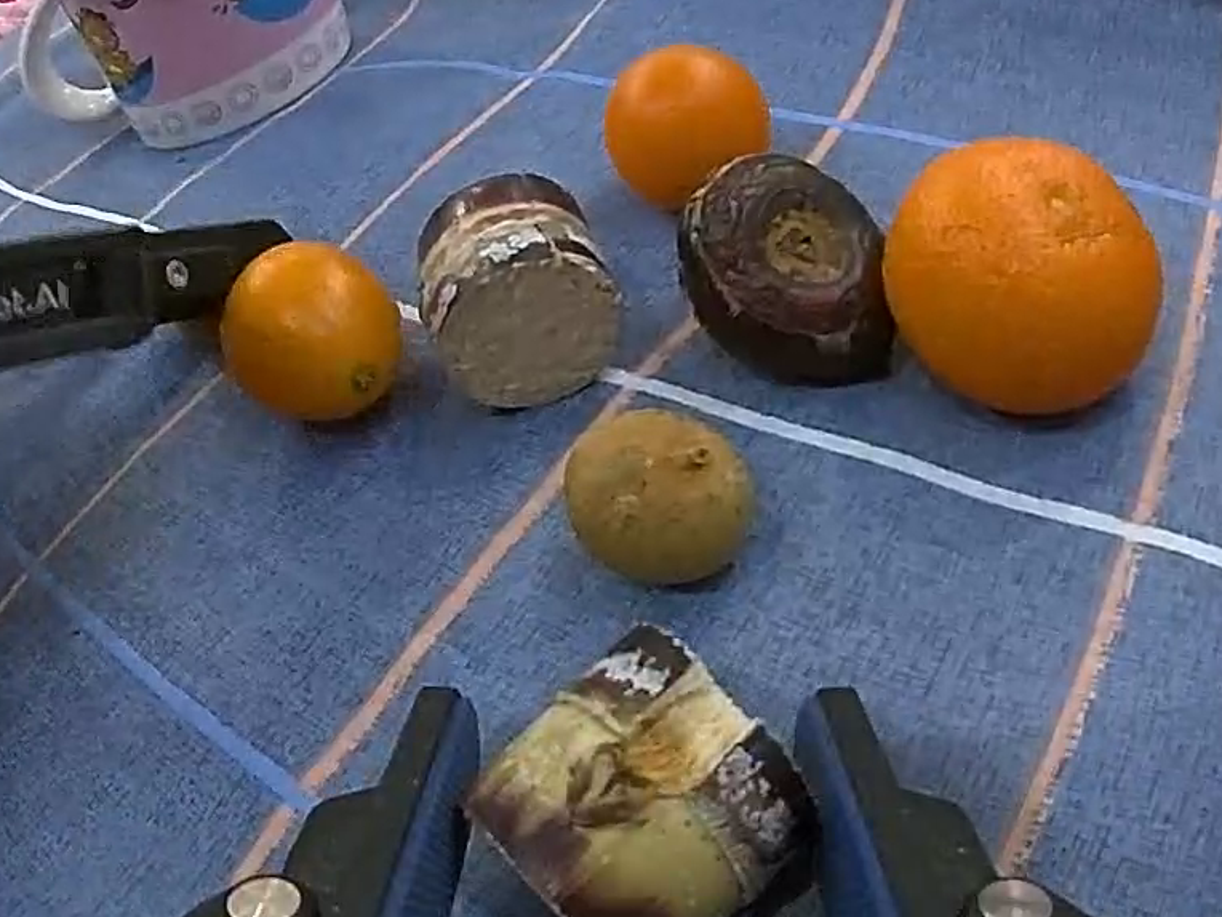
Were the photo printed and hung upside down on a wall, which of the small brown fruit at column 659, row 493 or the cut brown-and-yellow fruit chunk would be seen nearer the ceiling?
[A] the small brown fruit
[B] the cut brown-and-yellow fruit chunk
B
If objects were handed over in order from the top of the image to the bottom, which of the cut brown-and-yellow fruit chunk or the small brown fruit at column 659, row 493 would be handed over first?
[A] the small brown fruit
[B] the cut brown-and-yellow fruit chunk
A
